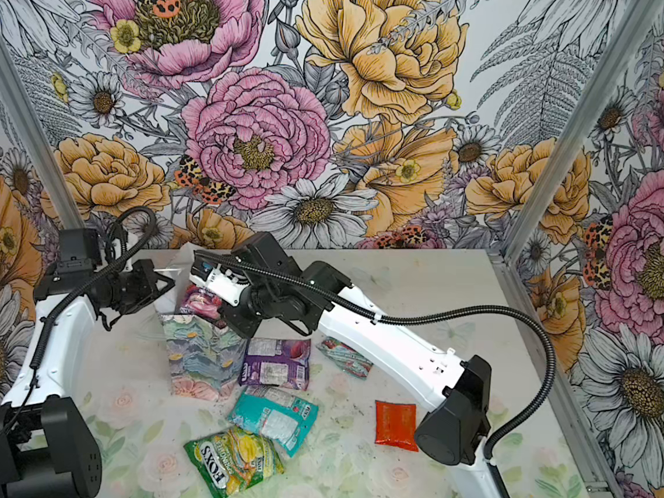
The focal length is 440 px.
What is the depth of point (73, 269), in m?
0.67
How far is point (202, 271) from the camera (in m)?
0.69
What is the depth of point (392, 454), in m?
0.88
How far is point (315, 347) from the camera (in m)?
1.03
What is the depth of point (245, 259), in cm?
62.5
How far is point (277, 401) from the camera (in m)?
0.92
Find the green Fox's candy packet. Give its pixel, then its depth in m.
(236, 459), 0.841 m
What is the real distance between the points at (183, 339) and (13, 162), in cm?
54.4
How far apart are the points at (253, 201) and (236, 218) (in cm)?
7.6
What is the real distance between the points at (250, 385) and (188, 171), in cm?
53.5
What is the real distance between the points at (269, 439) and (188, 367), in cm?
21.5
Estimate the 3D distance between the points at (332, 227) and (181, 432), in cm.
65.6
